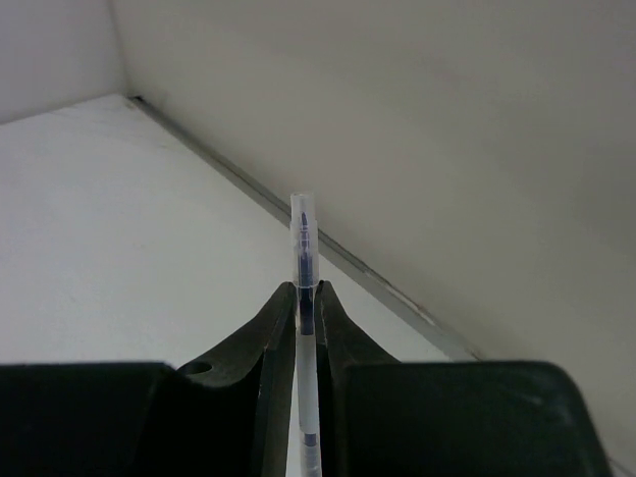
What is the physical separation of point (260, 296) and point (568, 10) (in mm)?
406

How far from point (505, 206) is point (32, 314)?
1.674ft

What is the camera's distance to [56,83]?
0.703 m

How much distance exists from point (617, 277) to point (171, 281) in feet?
1.530

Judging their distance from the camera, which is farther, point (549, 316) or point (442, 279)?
point (442, 279)

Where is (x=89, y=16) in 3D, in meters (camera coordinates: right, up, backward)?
(-0.389, 0.376, -0.681)

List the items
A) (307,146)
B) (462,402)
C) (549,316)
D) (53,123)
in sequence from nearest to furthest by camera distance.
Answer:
1. (462,402)
2. (549,316)
3. (307,146)
4. (53,123)

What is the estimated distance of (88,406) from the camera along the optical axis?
0.032m

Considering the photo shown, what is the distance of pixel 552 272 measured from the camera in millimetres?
382

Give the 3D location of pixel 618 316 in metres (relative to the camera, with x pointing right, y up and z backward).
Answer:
(0.272, -0.071, -0.358)

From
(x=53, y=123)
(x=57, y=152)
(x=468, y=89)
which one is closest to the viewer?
(x=468, y=89)

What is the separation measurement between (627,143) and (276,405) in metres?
0.345

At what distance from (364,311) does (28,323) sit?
379 mm

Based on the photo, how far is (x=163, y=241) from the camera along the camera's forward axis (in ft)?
1.766

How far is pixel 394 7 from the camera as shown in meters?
0.366

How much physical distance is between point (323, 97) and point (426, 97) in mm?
135

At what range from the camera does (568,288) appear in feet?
1.244

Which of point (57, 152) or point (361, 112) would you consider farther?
point (57, 152)

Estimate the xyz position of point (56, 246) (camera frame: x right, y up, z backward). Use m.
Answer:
(-0.331, -0.010, -0.508)

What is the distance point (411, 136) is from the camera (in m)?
0.419

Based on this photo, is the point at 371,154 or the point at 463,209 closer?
the point at 463,209

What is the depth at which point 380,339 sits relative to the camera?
0.481 metres

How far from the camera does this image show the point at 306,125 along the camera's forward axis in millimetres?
517
